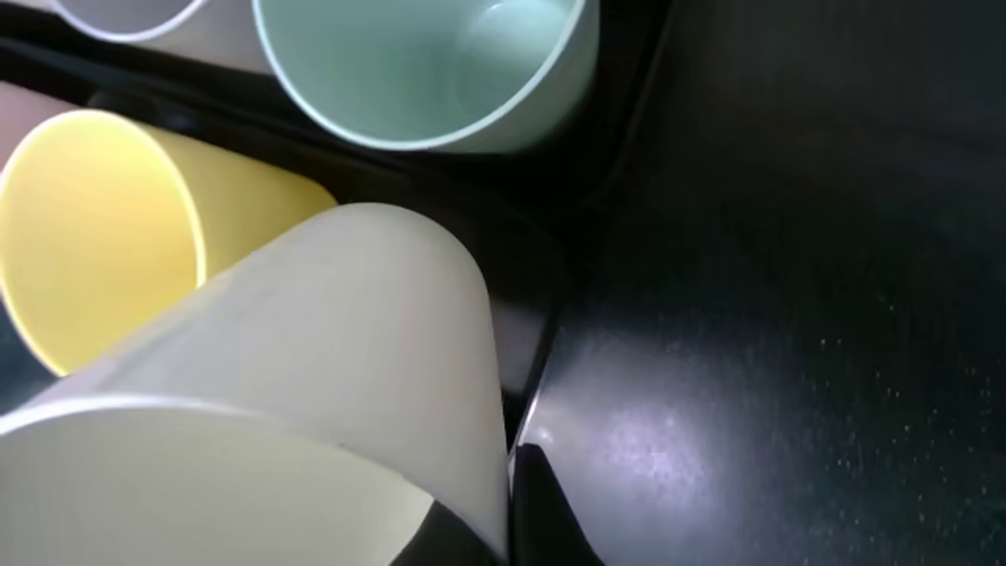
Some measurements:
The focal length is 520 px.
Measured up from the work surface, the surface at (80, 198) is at 6.8 cm.
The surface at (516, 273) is 0.0 cm above the work surface.
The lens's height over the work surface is 17.5 cm.
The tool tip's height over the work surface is 8.4 cm.
